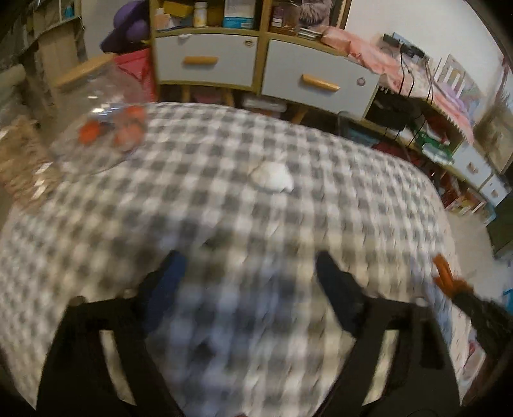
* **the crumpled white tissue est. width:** 3 centimeters
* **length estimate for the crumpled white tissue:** 4 centimeters
